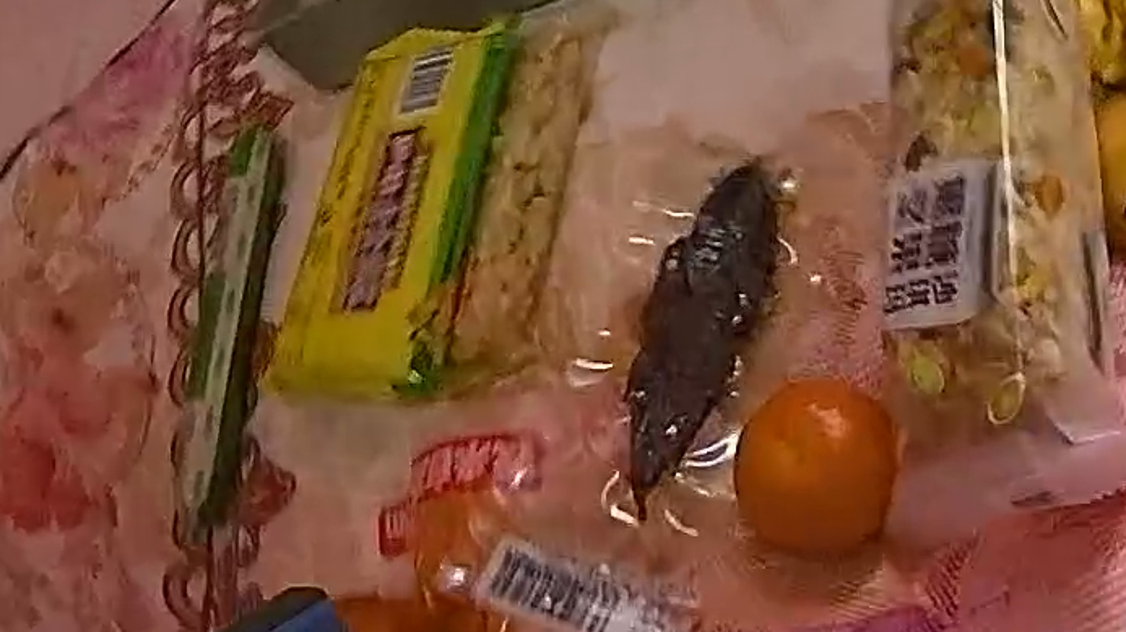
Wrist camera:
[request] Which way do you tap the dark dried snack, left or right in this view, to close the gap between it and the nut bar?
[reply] right
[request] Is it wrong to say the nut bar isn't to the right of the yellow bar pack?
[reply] yes
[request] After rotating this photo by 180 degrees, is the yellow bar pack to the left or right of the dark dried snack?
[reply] right
